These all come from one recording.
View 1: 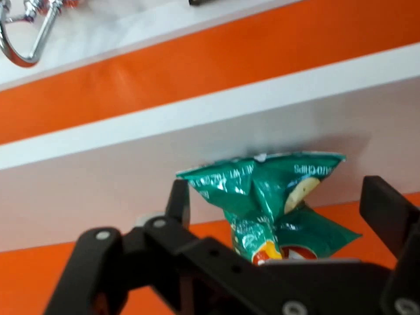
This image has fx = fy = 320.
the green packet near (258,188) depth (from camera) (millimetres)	247
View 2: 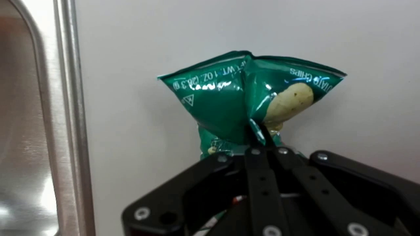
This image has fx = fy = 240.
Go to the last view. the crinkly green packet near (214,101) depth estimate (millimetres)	146
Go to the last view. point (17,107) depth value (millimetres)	215
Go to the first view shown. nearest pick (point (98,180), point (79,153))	point (79,153)
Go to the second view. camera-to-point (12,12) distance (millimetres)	191
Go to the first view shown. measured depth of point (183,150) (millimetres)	269
